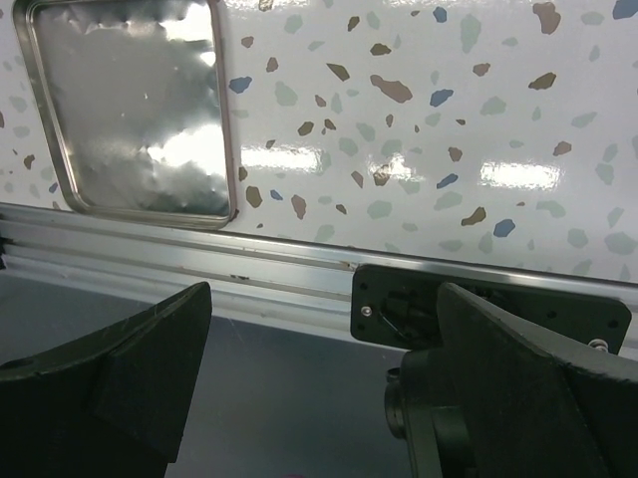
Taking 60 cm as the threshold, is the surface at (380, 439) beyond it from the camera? no
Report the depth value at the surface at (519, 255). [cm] 28.7 cm
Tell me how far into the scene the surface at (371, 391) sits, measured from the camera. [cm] 37.0 cm
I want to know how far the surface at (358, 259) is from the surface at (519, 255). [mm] 122 mm
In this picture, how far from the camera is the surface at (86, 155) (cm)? 36.4 cm
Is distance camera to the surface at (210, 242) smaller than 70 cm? yes
